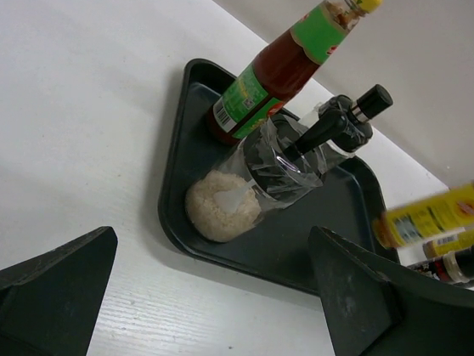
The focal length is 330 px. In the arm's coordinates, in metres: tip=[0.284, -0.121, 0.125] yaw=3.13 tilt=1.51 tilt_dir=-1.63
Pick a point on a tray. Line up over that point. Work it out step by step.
Tray: at (270, 252)
Going straight down, the gripper lands at: (114, 299)
Error right in the image ≈ 0.146 m
Error up in the image ≈ 0.074 m
Image right, in the arm's axes = (cos(yaw), sin(yaw)) = (cos(3.13), sin(3.13)) = (-1.000, 0.012)
Image up, in the arm's axes = (-sin(yaw), cos(yaw)) = (-0.012, -1.000)
Move = error right * image right + error up * image up = 0.146 * (-1.000, 0.012) + 0.074 * (-0.012, -1.000) = (-0.147, -0.072) m
New position = tip + move = (0.284, -0.121) + (-0.147, -0.072) = (0.137, -0.193) m
Length of the move = sqrt((-0.147)^2 + (-0.072)^2) = 0.164 m
Lined up before the move (within 0.02 m)? 0.164 >= 0.02, so no
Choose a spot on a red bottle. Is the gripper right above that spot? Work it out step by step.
Red bottle: at (283, 67)
Going straight down, the gripper lands at: (114, 299)
Error right in the image ≈ 0.071 m
Error up in the image ≈ 0.186 m
Image right, in the arm's axes = (cos(yaw), sin(yaw)) = (cos(3.13), sin(3.13)) = (-1.000, 0.012)
Image up, in the arm's axes = (-sin(yaw), cos(yaw)) = (-0.012, -1.000)
Move = error right * image right + error up * image up = 0.071 * (-1.000, 0.012) + 0.186 * (-0.012, -1.000) = (-0.073, -0.185) m
New position = tip + move = (0.284, -0.121) + (-0.073, -0.185) = (0.211, -0.306) m
Length of the move = sqrt((-0.073)^2 + (-0.185)^2) = 0.199 m
Lined up (within 0.02 m)? 0.199 >= 0.02, so no
